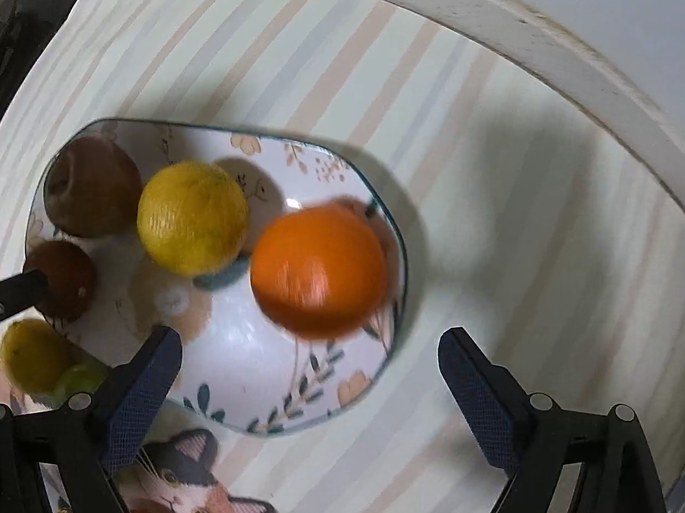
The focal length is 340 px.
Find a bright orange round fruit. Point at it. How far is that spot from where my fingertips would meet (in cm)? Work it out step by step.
Where the fingertips would meet: pixel (311, 330), depth ≈ 12.9 cm
Bright orange round fruit: pixel (320, 268), depth ≈ 13.2 cm
Forward = object depth − fingertip depth = 13.2 − 12.9 = 0.3 cm
Right of the fingertips ≈ 0.3 cm
Down from the fingertips ≈ -2.4 cm
Total distance = √(forward² + right² + down²) = √(0.3² + 0.3² + (-2.4)²) = 2.4 cm
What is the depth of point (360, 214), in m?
0.17
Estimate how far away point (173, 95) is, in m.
0.22
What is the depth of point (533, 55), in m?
0.17
